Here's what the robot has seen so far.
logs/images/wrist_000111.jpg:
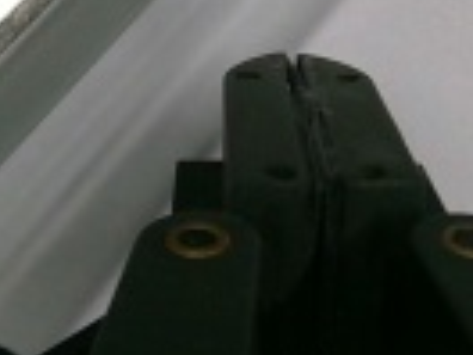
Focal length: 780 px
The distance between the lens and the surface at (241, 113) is 10 centimeters.
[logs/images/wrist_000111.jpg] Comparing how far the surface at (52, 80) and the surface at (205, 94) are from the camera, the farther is the surface at (205, 94).
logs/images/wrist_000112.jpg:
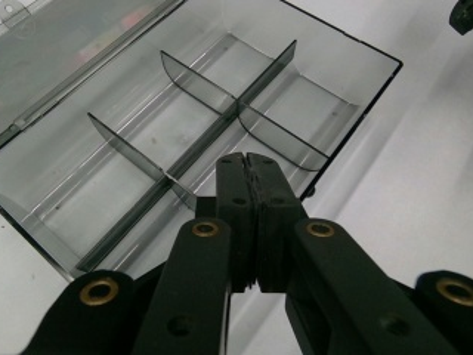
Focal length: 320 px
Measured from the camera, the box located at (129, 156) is 18 centimeters away.
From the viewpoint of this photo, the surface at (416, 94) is 22 centimeters away.
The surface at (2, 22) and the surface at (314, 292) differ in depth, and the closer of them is the surface at (314, 292).
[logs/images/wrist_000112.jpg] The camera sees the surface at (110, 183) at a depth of 18 centimeters.
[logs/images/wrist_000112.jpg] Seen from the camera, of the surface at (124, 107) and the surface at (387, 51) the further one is the surface at (387, 51).
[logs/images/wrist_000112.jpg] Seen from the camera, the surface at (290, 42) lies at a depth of 21 centimeters.
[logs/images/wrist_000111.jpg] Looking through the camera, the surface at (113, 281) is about 12 centimeters away.
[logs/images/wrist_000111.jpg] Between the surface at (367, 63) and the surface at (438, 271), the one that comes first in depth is the surface at (438, 271).
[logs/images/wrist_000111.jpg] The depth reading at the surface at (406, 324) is 8 centimeters.
